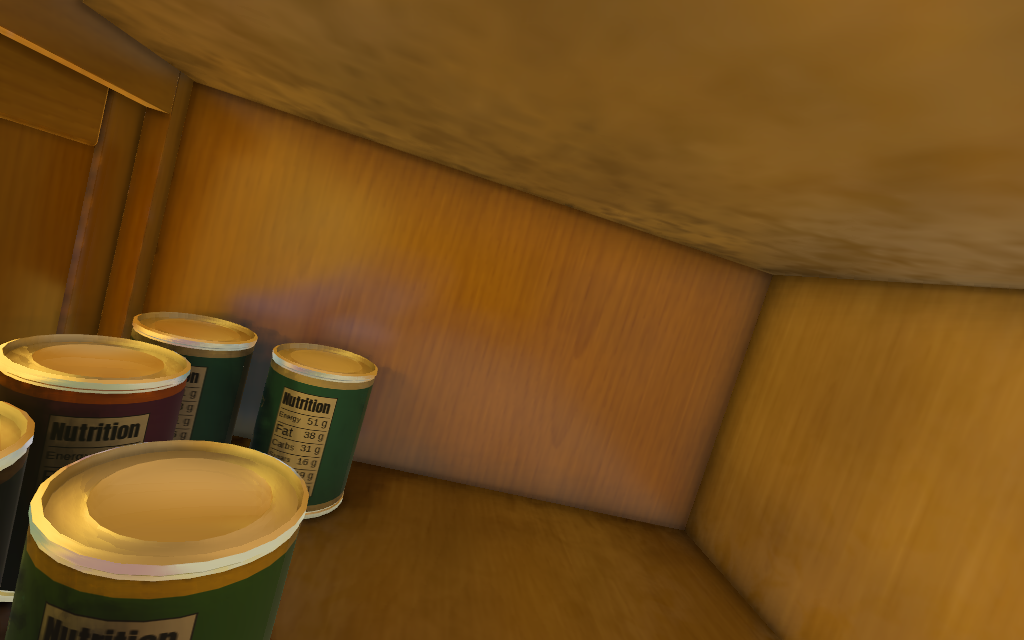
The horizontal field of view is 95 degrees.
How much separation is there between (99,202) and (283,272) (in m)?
0.131

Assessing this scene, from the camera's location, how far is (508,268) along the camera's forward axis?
1.451 ft

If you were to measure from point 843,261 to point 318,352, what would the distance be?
15.79 inches

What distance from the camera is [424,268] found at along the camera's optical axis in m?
0.431

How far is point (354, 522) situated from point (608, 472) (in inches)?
10.10

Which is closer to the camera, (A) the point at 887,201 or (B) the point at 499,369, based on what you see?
(A) the point at 887,201

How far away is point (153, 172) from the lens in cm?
37.2

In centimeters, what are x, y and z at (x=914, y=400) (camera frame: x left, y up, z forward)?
(-27.2, -5.4, 31.6)

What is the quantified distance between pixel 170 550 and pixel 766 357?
18.80 inches

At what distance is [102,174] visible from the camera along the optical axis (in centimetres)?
34.2

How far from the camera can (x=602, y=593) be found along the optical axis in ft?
1.165

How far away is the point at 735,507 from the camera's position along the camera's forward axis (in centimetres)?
44.6

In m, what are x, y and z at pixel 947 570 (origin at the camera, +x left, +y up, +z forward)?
(-0.254, -0.146, 0.273)

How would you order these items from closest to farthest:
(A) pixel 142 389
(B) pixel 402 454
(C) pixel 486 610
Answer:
(A) pixel 142 389
(C) pixel 486 610
(B) pixel 402 454

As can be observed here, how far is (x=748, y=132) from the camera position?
0.178m

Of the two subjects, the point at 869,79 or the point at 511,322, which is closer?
the point at 869,79

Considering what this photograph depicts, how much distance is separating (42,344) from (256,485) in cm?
16.8

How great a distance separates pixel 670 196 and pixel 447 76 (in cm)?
16.1

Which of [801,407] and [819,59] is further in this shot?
[801,407]

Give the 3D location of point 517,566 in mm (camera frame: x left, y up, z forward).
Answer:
(-4, -188, 357)

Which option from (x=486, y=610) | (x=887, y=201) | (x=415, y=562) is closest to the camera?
(x=887, y=201)

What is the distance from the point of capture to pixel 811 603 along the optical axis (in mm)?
348

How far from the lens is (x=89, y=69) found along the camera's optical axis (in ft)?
0.927
